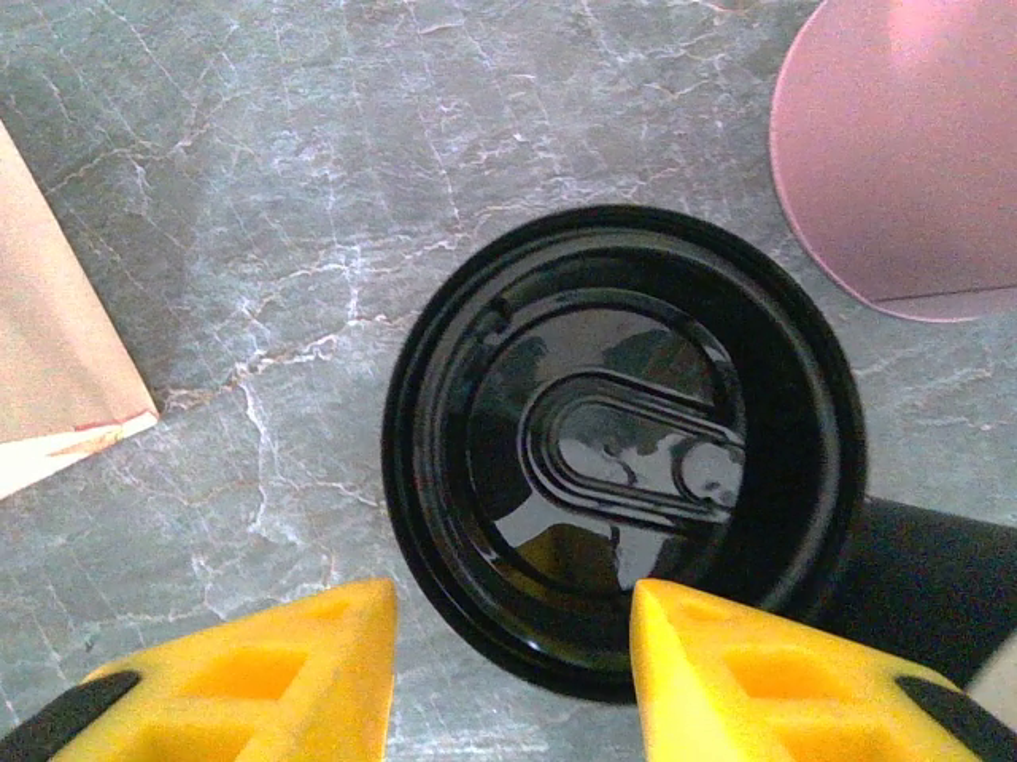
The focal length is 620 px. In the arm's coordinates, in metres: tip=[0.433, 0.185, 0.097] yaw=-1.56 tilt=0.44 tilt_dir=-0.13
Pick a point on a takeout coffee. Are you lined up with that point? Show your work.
Takeout coffee: at (623, 453)
Spot straight below the gripper: (506, 547)
Offset right in the image ≈ 0.025 m
Offset up in the image ≈ 0.019 m
Image right, in the arm's axes = (cos(yaw), sin(yaw)) = (cos(-1.56), sin(-1.56)) = (0.011, -1.000)
Image up, in the arm's axes = (-sin(yaw), cos(yaw)) = (1.000, 0.011)
Move = offset right × image right + offset up × image up = 0.025 × (0.011, -1.000) + 0.019 × (1.000, 0.011) = (0.019, -0.025) m
Goal = tip + move = (0.433, 0.185) + (0.019, -0.025) = (0.452, 0.160) m
Distance to move = √(0.019² + (-0.025)²) = 0.031 m
Lined up (within 0.02 m)? 0.031 ≥ 0.02, so no
